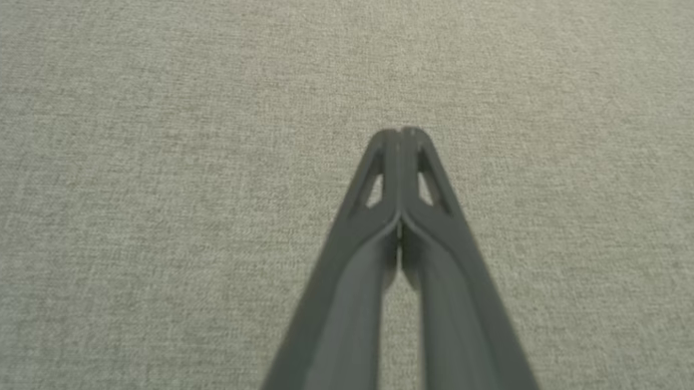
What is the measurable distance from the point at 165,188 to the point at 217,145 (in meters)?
0.025

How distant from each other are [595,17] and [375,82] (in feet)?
0.544

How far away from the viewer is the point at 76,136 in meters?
0.182

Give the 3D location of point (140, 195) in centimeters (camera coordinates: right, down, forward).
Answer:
(-7.0, 0.0, 17.2)

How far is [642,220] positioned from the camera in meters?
0.190

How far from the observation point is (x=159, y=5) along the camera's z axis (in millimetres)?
233

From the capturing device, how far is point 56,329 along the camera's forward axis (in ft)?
0.484

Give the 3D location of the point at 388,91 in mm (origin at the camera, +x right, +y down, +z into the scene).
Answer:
(18, -46, 215)

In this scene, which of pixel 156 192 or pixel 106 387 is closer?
pixel 106 387

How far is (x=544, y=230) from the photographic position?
0.182m

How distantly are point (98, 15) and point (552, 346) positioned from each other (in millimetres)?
234

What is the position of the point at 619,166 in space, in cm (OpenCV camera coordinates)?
(11.9, -1.2, 20.5)

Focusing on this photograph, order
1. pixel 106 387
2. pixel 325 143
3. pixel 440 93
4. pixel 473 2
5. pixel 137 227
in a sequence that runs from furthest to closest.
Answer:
pixel 473 2
pixel 440 93
pixel 325 143
pixel 137 227
pixel 106 387

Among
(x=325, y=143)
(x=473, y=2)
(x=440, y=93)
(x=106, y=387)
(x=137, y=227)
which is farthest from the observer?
(x=473, y=2)

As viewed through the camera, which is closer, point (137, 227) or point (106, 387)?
point (106, 387)

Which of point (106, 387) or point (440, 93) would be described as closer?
point (106, 387)

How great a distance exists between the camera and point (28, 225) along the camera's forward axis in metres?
0.162

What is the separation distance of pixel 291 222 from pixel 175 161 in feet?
0.160

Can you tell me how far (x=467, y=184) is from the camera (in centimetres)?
19.0

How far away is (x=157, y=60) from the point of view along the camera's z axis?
21.0 cm

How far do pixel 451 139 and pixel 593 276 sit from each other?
0.075 metres

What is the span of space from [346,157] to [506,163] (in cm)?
6.6

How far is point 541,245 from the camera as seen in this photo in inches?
7.04
